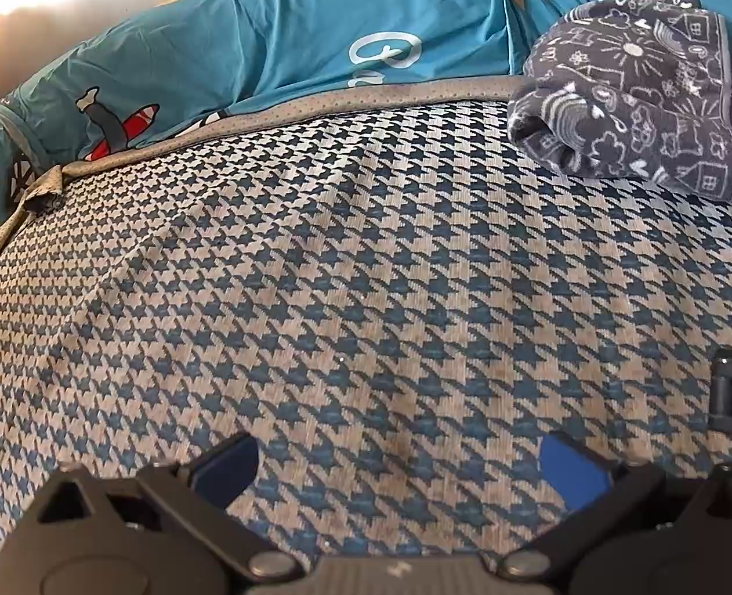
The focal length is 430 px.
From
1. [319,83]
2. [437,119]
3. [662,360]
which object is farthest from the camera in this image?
[319,83]

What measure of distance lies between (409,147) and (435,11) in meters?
0.165

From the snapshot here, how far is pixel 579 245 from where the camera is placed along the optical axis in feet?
0.841

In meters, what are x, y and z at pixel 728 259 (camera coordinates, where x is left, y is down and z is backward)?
(-0.252, -0.034, -0.224)

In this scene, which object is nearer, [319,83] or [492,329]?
[492,329]

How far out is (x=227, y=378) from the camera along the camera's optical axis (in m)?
0.246

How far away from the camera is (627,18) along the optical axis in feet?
0.890

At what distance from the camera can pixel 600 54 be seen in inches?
10.08

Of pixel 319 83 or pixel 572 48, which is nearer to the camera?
pixel 572 48

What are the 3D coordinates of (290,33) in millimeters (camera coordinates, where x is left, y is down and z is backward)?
(86, -285, -400)

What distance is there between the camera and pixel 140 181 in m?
0.426

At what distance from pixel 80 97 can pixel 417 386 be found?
1.948 ft

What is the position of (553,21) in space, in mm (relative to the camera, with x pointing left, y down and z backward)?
(-179, -283, -341)

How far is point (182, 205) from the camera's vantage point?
1.228ft

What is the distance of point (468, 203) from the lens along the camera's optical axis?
0.292 metres

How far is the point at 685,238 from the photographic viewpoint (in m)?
0.242

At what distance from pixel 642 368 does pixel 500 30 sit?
1.145ft

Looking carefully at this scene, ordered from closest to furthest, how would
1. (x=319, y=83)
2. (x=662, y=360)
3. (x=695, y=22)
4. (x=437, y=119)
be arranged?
(x=662, y=360) → (x=695, y=22) → (x=437, y=119) → (x=319, y=83)

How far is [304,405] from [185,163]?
326mm

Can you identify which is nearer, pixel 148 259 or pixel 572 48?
pixel 572 48

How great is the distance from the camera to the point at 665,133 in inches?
8.44

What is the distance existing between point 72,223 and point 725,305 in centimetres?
61.0

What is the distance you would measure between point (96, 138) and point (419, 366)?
56.2 cm
